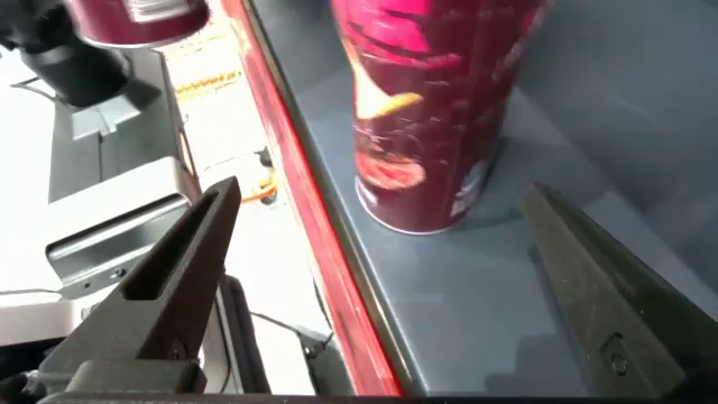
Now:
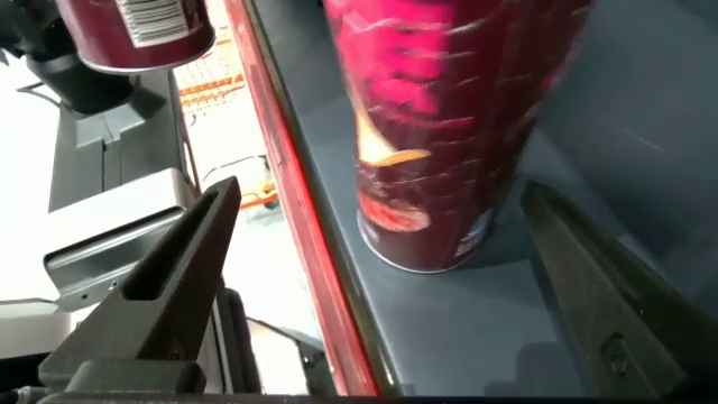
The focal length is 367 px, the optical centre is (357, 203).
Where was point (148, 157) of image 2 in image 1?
[145, 147]
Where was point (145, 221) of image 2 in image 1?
[145, 209]
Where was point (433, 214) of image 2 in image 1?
[427, 166]
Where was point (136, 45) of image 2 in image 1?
[135, 20]
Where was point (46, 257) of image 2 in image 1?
[48, 248]
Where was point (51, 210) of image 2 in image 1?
[50, 201]
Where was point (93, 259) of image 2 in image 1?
[95, 248]
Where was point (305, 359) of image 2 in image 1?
[307, 350]
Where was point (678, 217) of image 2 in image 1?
[662, 175]
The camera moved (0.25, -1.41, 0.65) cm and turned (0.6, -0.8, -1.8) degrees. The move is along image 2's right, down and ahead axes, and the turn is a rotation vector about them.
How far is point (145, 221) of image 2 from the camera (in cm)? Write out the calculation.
Same point in image 1: (145, 209)
Lens distortion: small
With the camera's turn undone = (145, 209) rotated by (-0.6, 0.8, 1.8) degrees = (152, 206)
Disparity in y = 206 − 221 = -15 px
Pixels from centre = 206 − 203 = 3 px
Depth = (focal length × move down − pixels from centre × move ahead) ÷ disparity = (367 × (-1.41) − 3 × 0.65) ÷ (-15) = (-517.47 − 1.95) ÷ (-15) = -519.42 ÷ (-15) = 34.6 cm
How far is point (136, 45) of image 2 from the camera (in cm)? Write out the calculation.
Same point in image 1: (135, 20)
Lens distortion: small
With the camera's turn undone = (135, 20) rotated by (-0.6, 0.8, 1.8) degrees = (149, 20)
Disparity in y = 20 − 45 = -25 px
Pixels from centre = 20 − 203 = -183 px
Depth = (focal length × move down − pixels from centre × move ahead) ÷ disparity = (367 × (-1.41) − (-183) × 0.65) ÷ (-25) = (-517.47 − (-118.95)) ÷ (-25) = -398.52 ÷ (-25) = 15.9 cm
